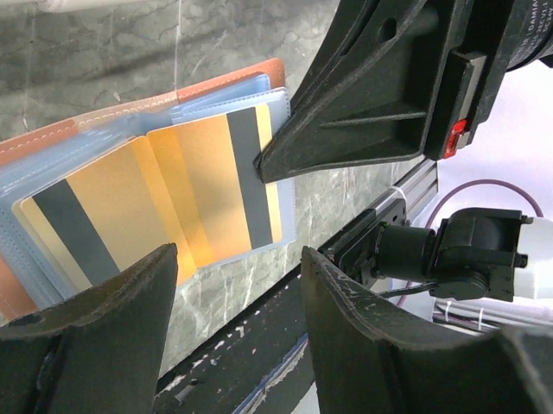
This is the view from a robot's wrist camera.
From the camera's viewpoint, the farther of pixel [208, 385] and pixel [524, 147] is pixel [524, 147].
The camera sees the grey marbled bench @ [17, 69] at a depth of one hundred fifty millimetres.
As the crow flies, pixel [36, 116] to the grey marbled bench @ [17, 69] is twenty millimetres.
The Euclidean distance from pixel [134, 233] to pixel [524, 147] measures six hundred ten millimetres.
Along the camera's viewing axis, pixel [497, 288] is three hundred fifty-eight millimetres out.
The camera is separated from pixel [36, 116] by one hundred fifty-seven millimetres.
